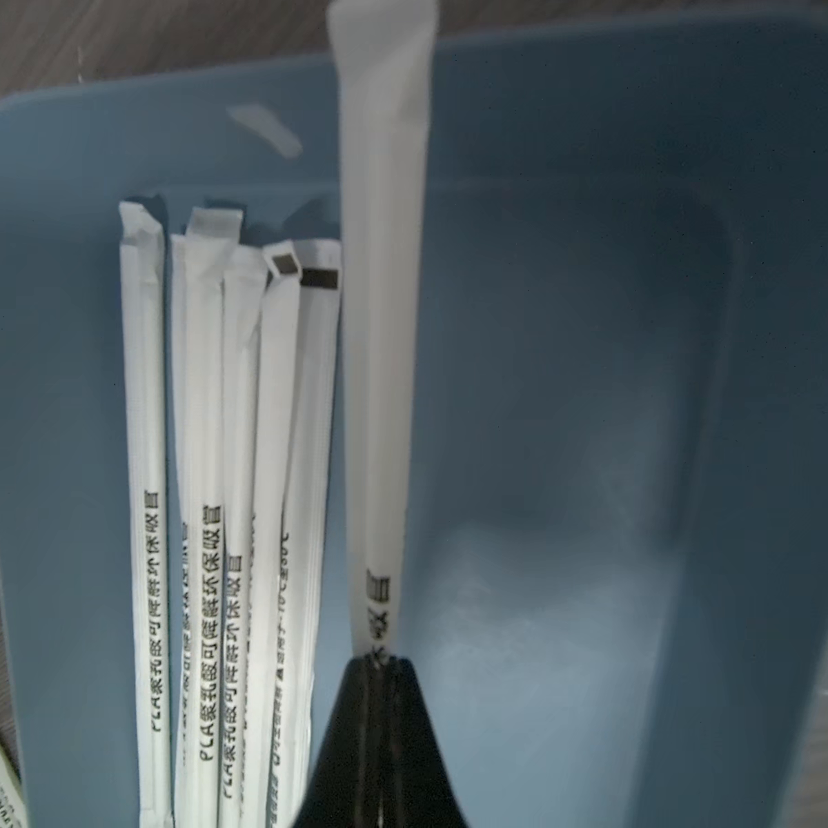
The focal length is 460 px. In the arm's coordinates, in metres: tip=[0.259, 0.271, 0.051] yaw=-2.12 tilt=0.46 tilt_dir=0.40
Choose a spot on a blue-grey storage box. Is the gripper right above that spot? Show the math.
Blue-grey storage box: at (691, 176)
Going straight down, the gripper lands at: (447, 587)
Error right in the picture ~ 0.047 m
Error up in the picture ~ 0.093 m
Picture right, in the arm's axes = (cos(yaw), sin(yaw)) = (cos(-2.12), sin(-2.12)) = (-0.522, -0.853)
Picture up, in the arm's axes = (-sin(yaw), cos(yaw)) = (0.853, -0.522)
Move = error right * picture right + error up * picture up = 0.047 * (-0.522, -0.853) + 0.093 * (0.853, -0.522) = (0.055, -0.089) m
Target = tip + move = (0.259, 0.271) + (0.055, -0.089) = (0.314, 0.182) m
Length of the move = sqrt(0.055**2 + (-0.089)**2) = 0.105 m
Lined up (within 0.02 m)? 0.105 >= 0.02, so no
